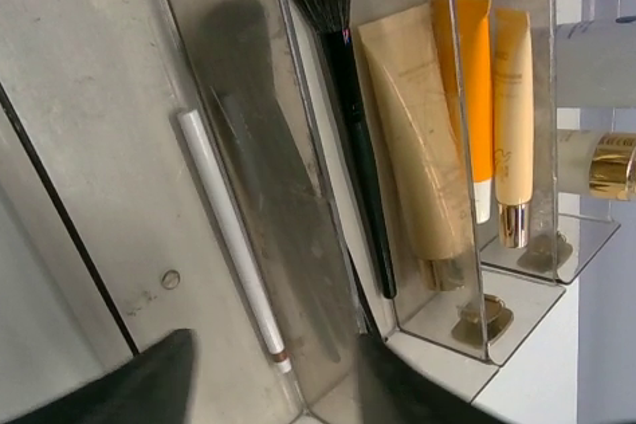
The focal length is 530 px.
Once the photo is flipped left to right, which side of the frame holds the beige tube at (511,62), right or left?
left

Does the beige tube appear somewhere other than left of the photo's centre?
yes

